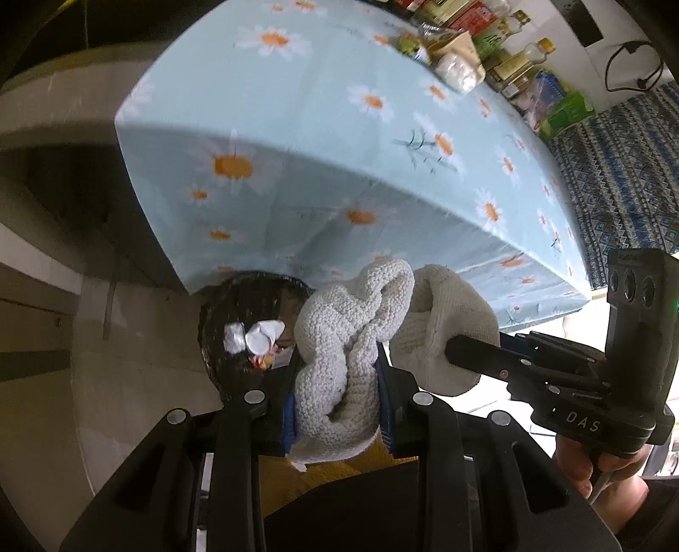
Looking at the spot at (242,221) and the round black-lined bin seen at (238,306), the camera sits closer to the spot at (242,221).
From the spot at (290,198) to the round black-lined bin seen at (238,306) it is 31.8 cm.
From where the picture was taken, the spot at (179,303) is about 80.5 cm away.
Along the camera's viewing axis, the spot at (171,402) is 72.0 cm out.
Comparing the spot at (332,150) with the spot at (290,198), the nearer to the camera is the spot at (332,150).
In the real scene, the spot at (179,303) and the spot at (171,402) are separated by 36.2 cm, point to point.
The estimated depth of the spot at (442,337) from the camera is 13.9 cm.
